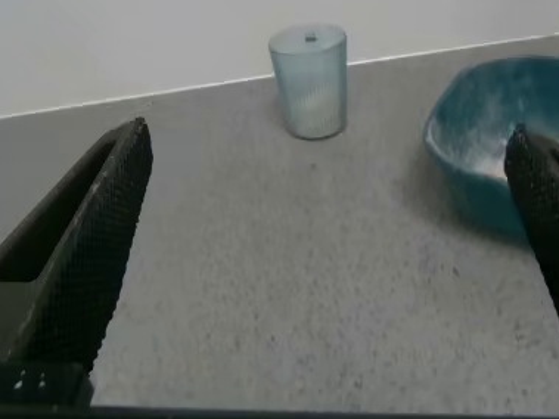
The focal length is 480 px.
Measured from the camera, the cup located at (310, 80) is 494 mm away.
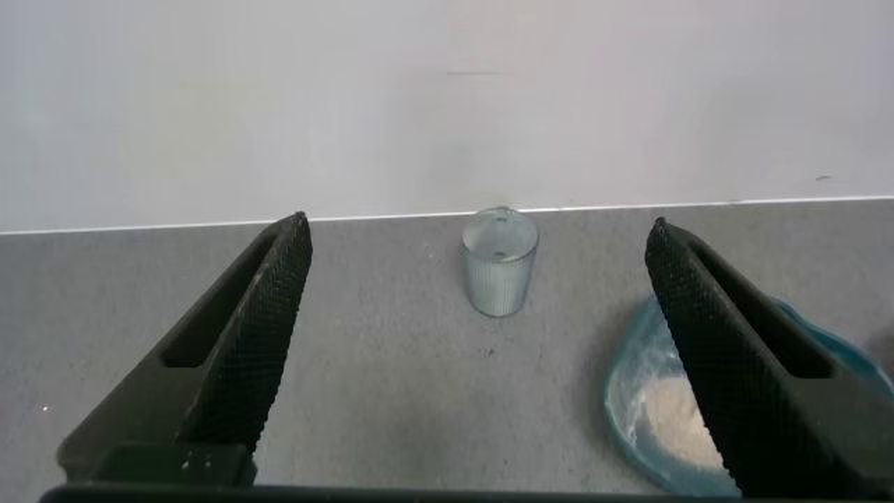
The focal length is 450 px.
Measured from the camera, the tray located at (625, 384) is 432 mm away.
